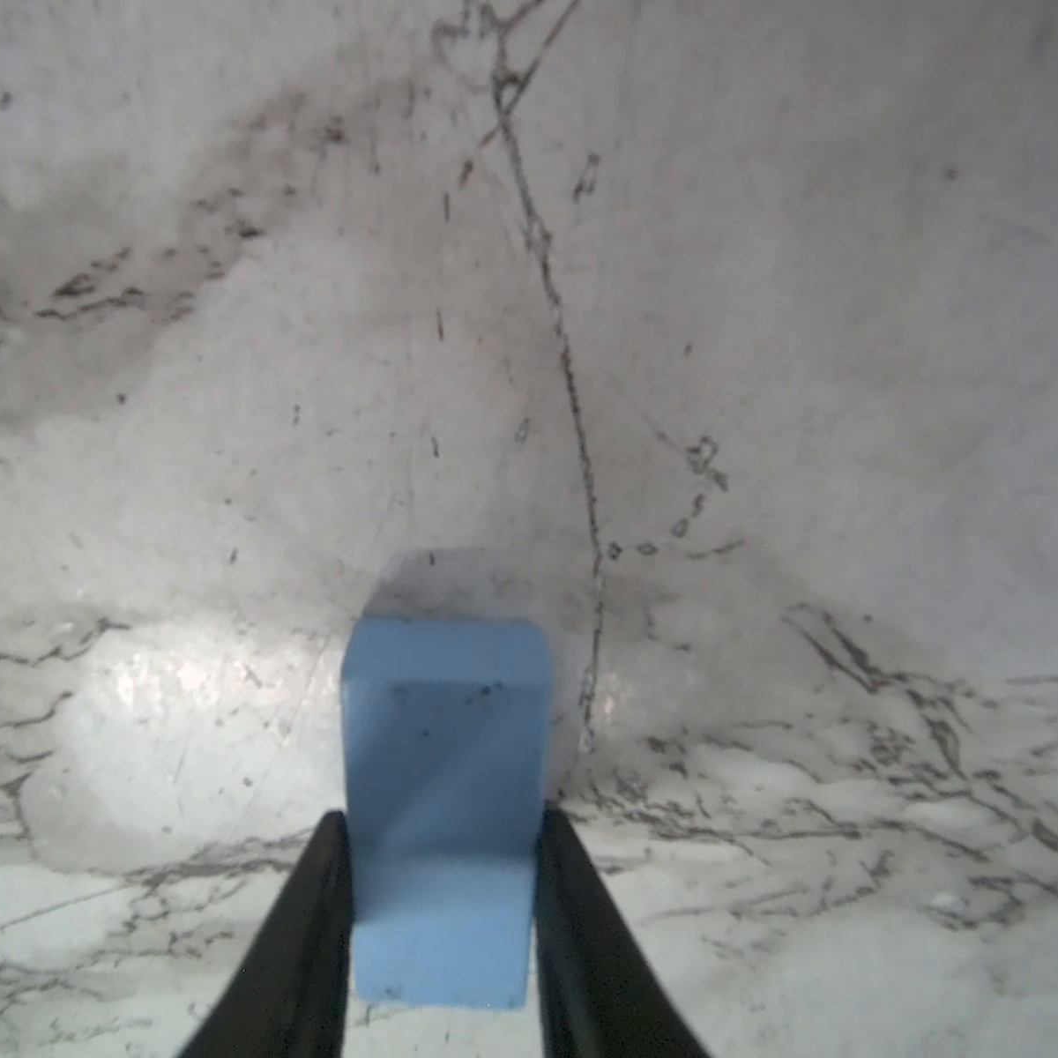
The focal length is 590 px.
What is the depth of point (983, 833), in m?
0.10
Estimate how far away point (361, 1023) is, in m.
0.12
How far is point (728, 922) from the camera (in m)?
0.11
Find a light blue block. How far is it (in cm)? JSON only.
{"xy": [445, 685], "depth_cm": 7.8}
